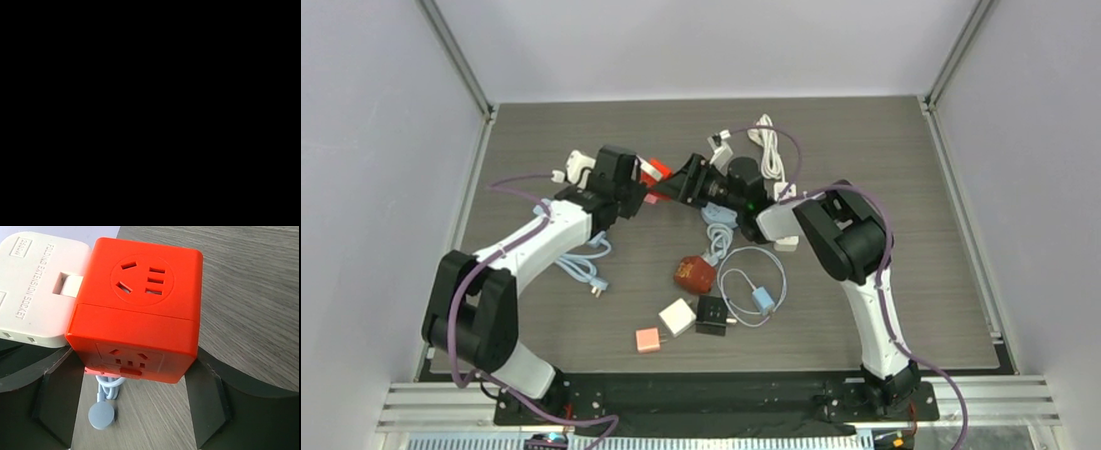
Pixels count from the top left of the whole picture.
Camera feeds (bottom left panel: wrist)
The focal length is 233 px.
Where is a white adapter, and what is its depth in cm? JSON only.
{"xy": [28, 290], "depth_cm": 12.1}
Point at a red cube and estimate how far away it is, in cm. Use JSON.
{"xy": [138, 310], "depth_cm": 10.3}
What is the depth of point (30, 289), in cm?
12.1
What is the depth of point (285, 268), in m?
0.163
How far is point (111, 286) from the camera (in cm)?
10.8
